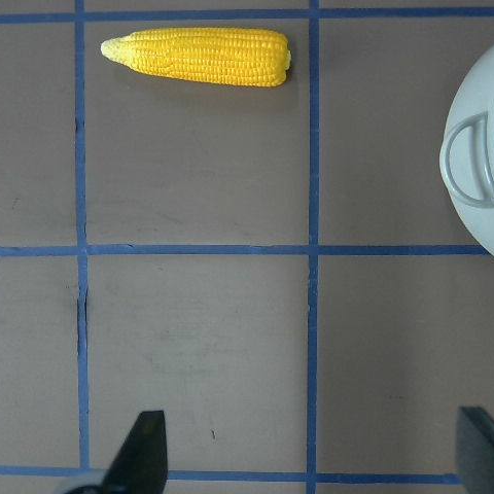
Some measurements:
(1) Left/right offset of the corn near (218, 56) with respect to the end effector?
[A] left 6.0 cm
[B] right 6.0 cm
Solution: A
